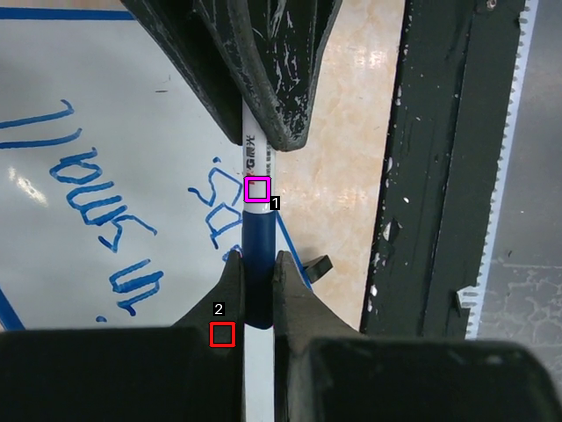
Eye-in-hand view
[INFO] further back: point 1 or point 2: point 1
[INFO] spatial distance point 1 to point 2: 54 mm
